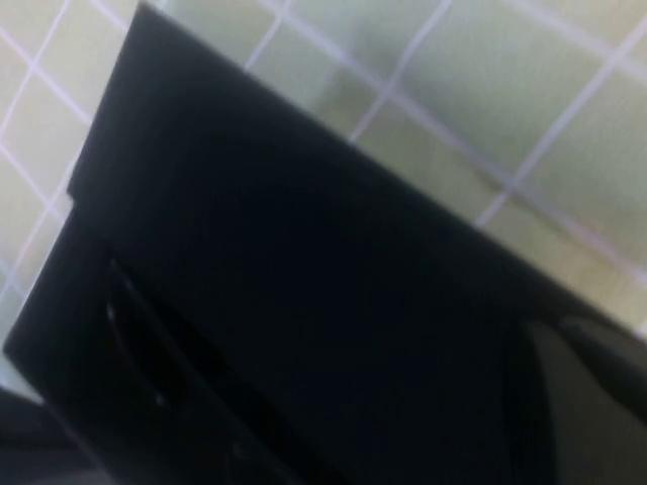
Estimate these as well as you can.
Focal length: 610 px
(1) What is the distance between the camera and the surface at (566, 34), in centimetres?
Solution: 16.7 centimetres
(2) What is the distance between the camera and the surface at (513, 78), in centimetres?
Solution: 17.3 centimetres
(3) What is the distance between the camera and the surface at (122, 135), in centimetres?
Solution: 19.6 centimetres
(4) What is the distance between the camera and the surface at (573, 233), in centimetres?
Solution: 16.3 centimetres
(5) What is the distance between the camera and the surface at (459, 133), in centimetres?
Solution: 17.9 centimetres
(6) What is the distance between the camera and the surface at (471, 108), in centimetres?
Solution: 17.8 centimetres
